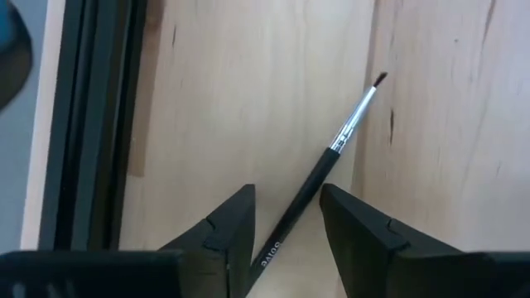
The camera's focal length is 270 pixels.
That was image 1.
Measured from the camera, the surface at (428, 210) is 9.7 centimeters away.
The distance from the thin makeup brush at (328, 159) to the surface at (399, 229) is 3.6 centimeters.
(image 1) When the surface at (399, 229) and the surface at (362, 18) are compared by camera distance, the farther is the surface at (362, 18).
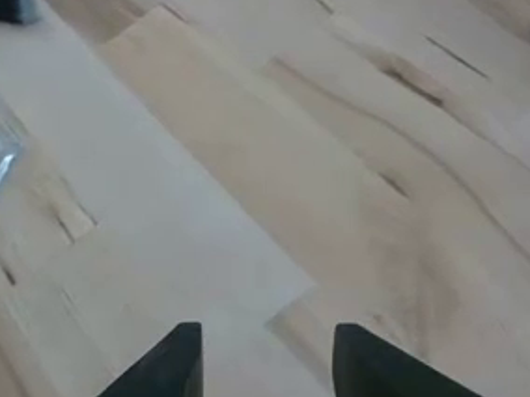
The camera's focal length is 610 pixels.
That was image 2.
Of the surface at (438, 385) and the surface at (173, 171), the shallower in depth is the surface at (438, 385).
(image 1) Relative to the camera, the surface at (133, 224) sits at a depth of 10.5 centimeters.
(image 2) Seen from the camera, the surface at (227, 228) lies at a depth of 21.1 centimeters.
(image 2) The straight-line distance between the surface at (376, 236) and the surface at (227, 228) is 5.0 centimeters.
